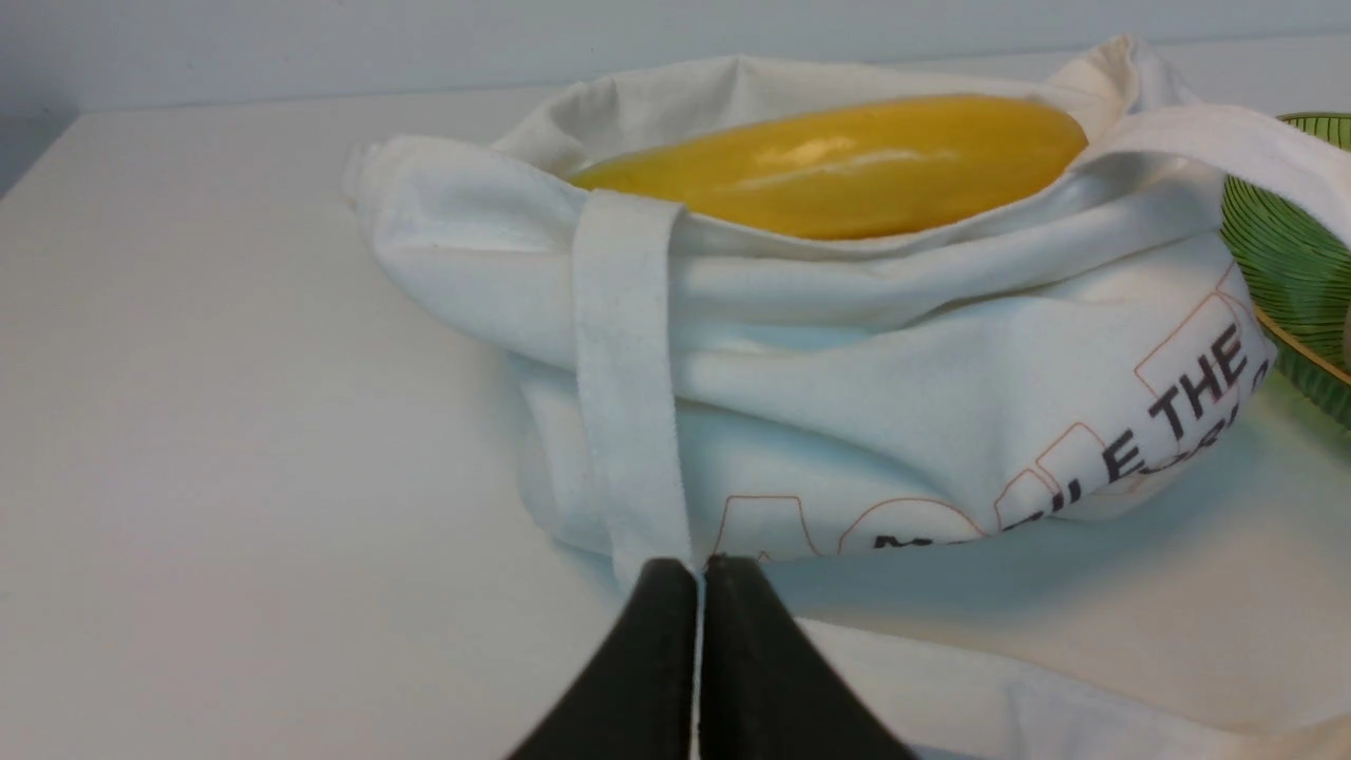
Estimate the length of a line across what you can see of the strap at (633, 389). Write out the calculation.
Actual span ~ 2.1 cm
Edges: (578, 391), (671, 388)
Span in the image = sqrt((671 - 578)**2 + (391 - 388)**2) = 93 px
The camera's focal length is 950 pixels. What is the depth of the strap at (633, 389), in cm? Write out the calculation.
Distance = focal length * actual span / span in the image = 950 * 2.1 / 93 = 21.5 cm
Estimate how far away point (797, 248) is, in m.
0.232
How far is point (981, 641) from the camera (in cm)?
26.7
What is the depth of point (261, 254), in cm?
42.7
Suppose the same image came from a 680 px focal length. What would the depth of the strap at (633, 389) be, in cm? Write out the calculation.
Distance = focal length * actual span / span in the image = 680 * 2.1 / 93 = 15.4 cm
